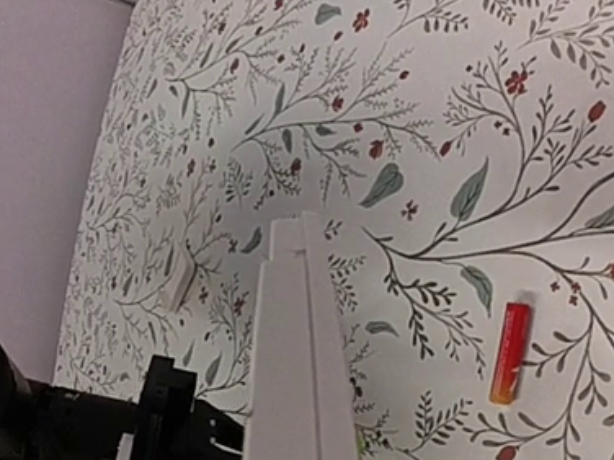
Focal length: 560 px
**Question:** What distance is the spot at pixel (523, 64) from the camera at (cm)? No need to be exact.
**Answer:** About 25 cm from the camera.

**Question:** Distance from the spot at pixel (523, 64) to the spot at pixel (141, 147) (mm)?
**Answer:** Just about 509 mm.

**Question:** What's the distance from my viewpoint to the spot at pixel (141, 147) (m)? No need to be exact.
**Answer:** It's roughly 0.65 m from the lens.

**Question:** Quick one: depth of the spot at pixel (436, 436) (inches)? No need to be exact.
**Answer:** Estimated at 10 in.

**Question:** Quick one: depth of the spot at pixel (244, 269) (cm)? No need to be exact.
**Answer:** Roughly 41 cm from the viewpoint.

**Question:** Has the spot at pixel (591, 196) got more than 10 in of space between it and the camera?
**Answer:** no

